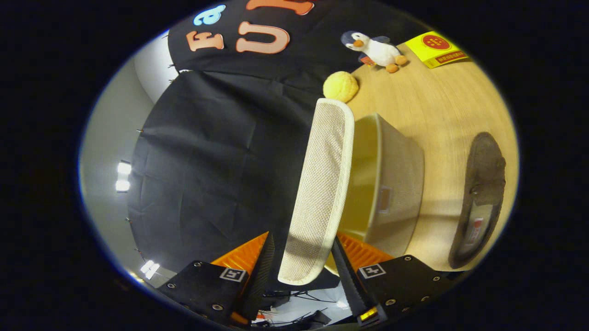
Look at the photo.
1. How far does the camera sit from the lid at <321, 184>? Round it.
It's roughly 13 centimetres from the lens.
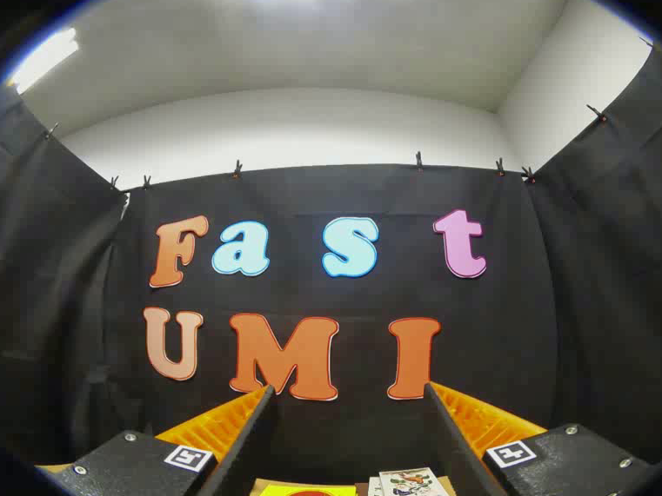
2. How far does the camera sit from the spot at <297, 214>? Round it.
It's roughly 105 centimetres from the lens.
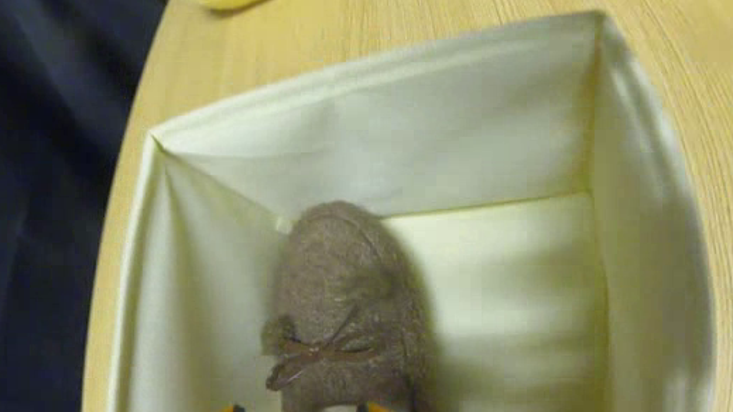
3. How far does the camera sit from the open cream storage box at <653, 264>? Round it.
It's roughly 14 centimetres from the lens.
